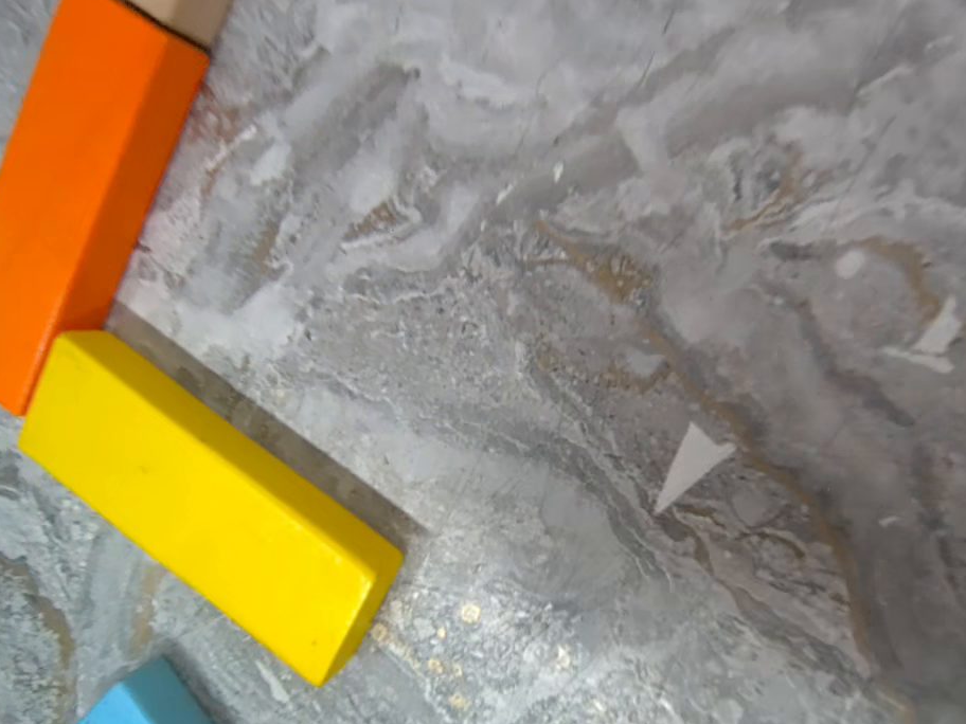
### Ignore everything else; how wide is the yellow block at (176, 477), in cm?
Approx. 3.2 cm

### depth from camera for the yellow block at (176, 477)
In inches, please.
Approx. 6.1 in

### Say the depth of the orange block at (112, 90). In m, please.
Approx. 0.150 m

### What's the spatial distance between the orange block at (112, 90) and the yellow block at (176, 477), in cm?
Approx. 7.8 cm

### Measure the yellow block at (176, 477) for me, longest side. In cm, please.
Approx. 9.1 cm

